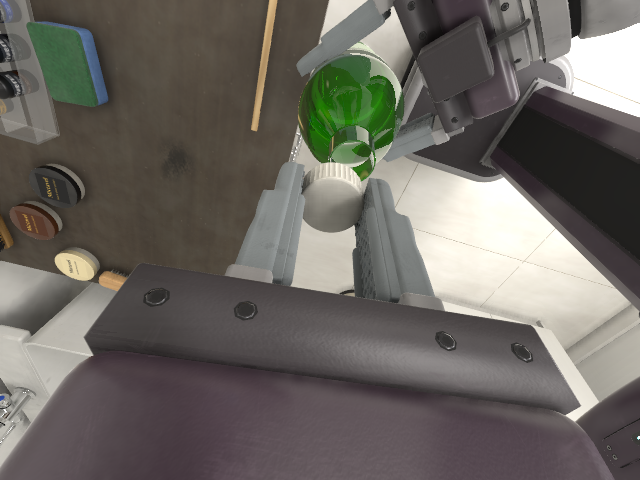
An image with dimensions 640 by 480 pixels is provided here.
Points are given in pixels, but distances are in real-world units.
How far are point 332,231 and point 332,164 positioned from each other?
0.107 feet

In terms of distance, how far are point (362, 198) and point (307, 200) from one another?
0.025 m

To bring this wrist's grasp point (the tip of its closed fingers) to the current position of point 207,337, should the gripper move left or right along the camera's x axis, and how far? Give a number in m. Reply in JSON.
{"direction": "left", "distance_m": 0.026}

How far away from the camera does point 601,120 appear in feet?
2.048

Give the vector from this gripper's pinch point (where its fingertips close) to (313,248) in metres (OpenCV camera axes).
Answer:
(-0.040, 0.067, 1.420)

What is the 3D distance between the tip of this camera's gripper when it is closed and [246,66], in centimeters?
37.0

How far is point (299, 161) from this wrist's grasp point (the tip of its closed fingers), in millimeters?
1186

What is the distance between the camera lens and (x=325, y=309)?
2.57 inches

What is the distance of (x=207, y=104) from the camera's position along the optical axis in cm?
45.9

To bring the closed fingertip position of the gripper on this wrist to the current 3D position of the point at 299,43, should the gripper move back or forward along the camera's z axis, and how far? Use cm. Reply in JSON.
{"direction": "forward", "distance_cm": 25.3}

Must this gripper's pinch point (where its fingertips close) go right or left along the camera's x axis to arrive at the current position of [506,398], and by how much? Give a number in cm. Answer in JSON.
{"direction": "right", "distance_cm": 3.0}

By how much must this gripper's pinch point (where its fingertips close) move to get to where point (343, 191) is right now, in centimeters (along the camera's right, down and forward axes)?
(0.5, 0.1, -1.6)

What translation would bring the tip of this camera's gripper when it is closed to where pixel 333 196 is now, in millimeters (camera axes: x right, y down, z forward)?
(1, 3, -14)

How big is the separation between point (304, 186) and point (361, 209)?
0.029 metres

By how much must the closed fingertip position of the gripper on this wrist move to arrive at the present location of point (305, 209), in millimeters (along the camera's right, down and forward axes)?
(-13, 8, -9)

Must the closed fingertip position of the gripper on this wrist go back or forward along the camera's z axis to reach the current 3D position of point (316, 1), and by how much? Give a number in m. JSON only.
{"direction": "forward", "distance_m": 0.226}

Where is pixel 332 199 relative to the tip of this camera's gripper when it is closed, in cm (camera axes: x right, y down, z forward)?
(0.0, 0.4, -1.3)

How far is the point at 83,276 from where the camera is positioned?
66.9 cm

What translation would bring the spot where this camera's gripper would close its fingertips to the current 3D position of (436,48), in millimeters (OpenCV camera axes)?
(63, -90, 24)

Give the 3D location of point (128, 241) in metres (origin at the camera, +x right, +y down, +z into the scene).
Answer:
(-0.404, 0.003, 0.633)
